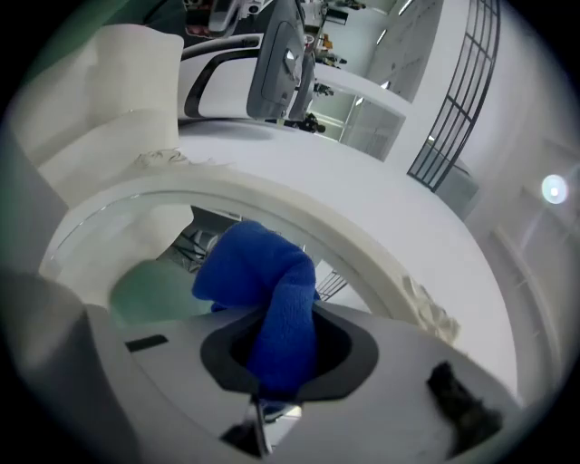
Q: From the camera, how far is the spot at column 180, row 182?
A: Its depth is about 20.1 cm.
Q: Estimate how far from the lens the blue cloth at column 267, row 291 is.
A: The blue cloth at column 267, row 291 sits about 10.2 cm away.
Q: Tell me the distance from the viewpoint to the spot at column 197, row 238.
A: It's 121.0 cm away.
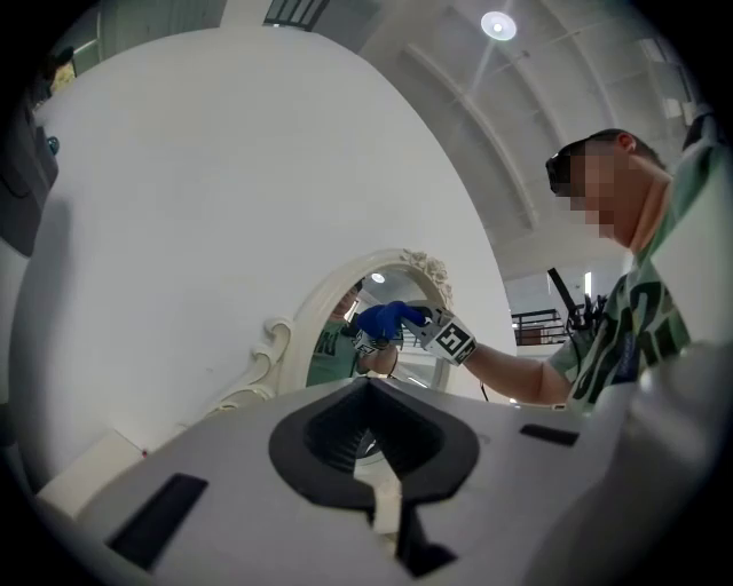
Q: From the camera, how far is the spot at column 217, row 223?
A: Its depth is about 26.8 cm.
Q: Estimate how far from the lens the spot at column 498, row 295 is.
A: The spot at column 498, row 295 sits about 119.3 cm away.
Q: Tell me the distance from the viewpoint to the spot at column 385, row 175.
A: It's 59.4 cm away.
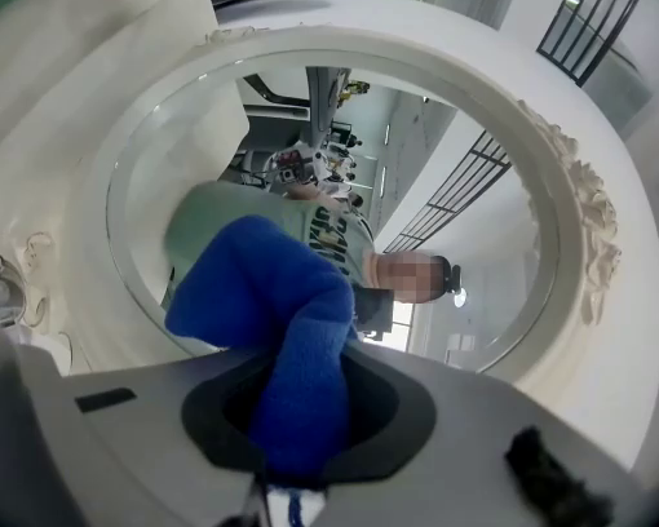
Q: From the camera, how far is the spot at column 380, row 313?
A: Its depth is about 51.2 cm.
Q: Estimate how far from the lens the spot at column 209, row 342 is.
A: The spot at column 209, row 342 sits about 9.9 cm away.
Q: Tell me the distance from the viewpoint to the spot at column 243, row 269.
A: It's 10.5 cm away.
